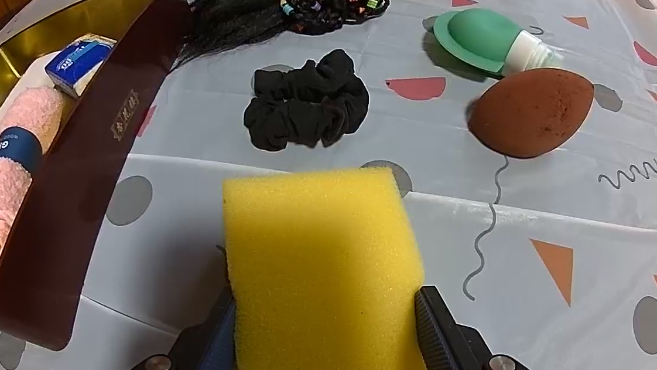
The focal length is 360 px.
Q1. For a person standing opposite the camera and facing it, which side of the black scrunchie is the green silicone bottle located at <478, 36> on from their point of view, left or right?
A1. left

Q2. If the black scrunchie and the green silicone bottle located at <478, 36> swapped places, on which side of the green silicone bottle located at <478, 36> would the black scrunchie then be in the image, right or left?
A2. right

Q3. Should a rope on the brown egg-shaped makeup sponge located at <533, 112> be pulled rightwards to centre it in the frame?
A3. no

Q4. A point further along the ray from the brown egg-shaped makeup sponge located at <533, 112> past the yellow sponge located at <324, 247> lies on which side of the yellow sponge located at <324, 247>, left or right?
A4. left

